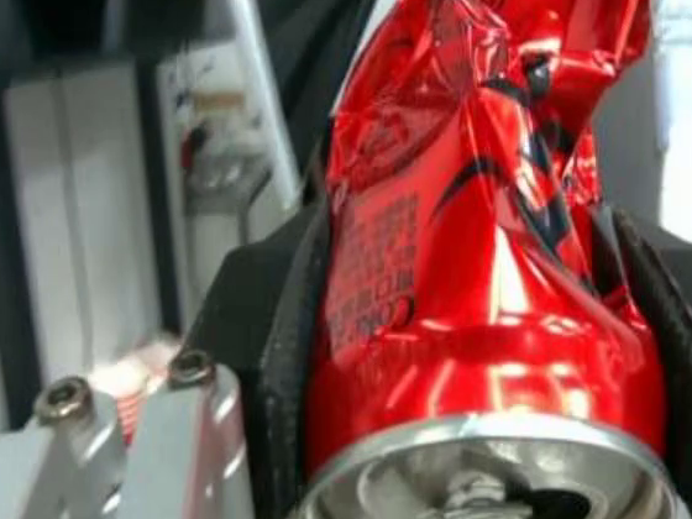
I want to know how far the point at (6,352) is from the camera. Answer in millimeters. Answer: 843 mm
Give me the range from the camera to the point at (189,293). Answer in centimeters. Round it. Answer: 147 cm
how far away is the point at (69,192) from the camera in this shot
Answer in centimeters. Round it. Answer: 101 cm
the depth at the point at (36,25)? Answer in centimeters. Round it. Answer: 75 cm
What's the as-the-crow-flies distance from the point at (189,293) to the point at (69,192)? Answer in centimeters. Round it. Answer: 49 cm
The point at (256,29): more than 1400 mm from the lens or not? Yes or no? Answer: No
